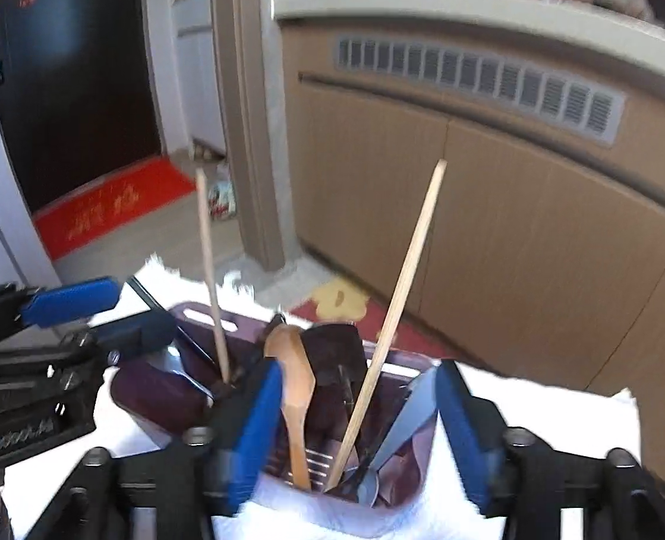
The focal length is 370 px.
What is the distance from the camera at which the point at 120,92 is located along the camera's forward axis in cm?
173.0

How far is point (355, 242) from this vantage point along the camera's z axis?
38.74 inches

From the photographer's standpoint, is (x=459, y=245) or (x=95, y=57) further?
(x=95, y=57)

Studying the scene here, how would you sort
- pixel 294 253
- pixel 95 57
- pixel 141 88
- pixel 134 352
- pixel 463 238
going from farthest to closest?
pixel 141 88
pixel 95 57
pixel 294 253
pixel 463 238
pixel 134 352

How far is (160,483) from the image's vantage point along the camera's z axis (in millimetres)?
63

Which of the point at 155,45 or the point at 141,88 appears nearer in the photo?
the point at 155,45

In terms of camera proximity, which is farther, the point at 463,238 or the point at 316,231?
the point at 316,231

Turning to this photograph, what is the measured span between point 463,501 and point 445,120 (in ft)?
1.921

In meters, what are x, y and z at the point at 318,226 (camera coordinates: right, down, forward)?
(-0.043, -0.129, 1.086)

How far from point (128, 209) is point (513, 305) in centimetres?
173.6

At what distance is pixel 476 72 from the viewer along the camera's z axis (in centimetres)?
49.9

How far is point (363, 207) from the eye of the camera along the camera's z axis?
886 millimetres

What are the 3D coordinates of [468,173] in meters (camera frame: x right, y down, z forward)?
(0.242, -0.174, 0.608)

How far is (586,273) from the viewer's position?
19.75 inches

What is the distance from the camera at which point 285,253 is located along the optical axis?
3.989 feet

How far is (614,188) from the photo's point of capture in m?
0.408

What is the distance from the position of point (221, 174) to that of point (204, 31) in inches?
29.49

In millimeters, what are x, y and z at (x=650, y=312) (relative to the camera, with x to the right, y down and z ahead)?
(511, 70, 423)

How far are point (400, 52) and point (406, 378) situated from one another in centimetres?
61.4

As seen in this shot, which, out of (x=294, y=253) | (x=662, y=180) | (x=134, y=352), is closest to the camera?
(x=134, y=352)

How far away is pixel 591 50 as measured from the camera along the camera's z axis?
0.337 metres

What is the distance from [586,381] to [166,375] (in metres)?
0.725

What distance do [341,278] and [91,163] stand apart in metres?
1.790
